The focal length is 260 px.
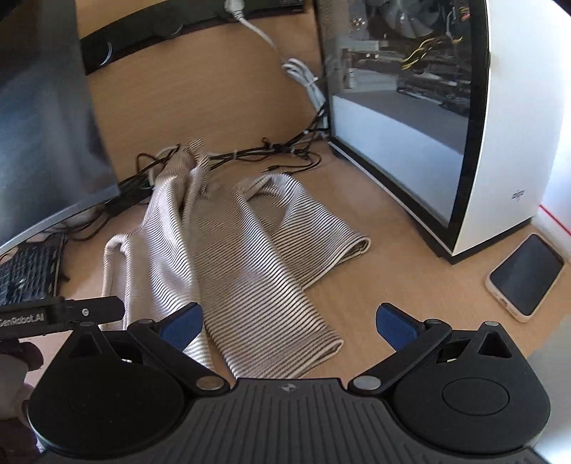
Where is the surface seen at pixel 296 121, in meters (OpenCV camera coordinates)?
(0.011, -0.255, 0.554)

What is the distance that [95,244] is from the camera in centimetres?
38.1

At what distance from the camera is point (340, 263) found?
11.35 inches

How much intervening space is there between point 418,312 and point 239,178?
38.8 cm

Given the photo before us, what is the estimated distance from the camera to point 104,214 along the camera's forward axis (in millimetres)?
455

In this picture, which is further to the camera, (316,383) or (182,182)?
(182,182)

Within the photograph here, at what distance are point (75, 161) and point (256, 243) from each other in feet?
0.96

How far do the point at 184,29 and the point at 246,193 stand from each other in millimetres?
357

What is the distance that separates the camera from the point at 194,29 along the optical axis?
361 mm

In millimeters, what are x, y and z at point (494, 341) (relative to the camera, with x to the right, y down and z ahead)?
(70, 37, 64)

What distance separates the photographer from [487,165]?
0.579 ft

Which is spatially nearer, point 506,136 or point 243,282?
point 506,136

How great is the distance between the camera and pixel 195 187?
34.6cm

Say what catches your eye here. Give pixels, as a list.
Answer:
- phone (525, 277)
- white glass-sided PC case (464, 118)

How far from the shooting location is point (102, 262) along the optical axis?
0.34 metres

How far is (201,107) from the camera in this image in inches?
18.50

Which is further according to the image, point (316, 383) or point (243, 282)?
point (243, 282)

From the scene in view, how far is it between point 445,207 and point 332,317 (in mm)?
162
